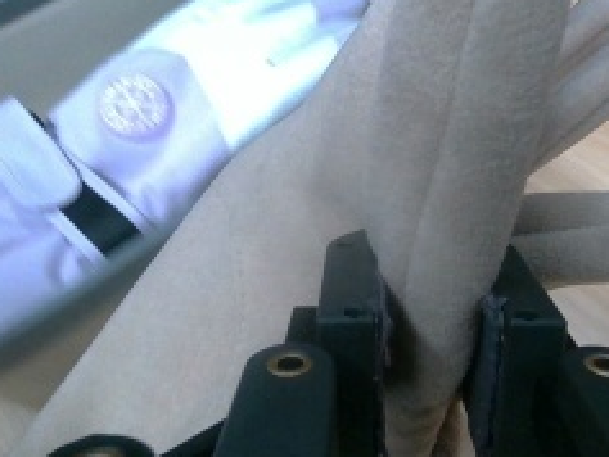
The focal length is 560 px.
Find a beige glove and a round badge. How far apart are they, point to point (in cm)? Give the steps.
Beige glove: at (450, 103), depth ~ 7.5 cm
Round badge: at (132, 101), depth ~ 22.2 cm
Offset across the image ~ 11.1 cm
Depth offset = 22.2 - 7.5 = 14.7 cm
Distance = sqrt(offset across the image**2 + depth offset**2) = sqrt(11.1**2 + 14.7**2) = 18.4 cm
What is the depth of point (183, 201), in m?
0.22
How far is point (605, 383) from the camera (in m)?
0.07
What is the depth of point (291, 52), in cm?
25.1
